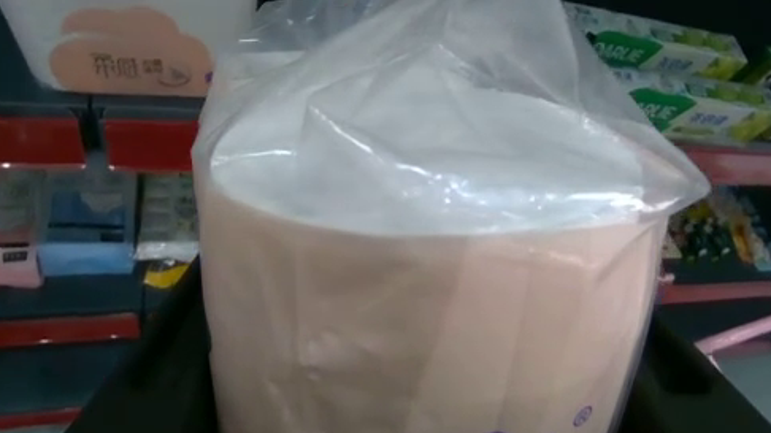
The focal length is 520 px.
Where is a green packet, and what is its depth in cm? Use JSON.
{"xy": [700, 110], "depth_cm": 49.4}
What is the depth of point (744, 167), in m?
0.568
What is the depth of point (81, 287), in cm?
72.2
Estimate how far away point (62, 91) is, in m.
0.372
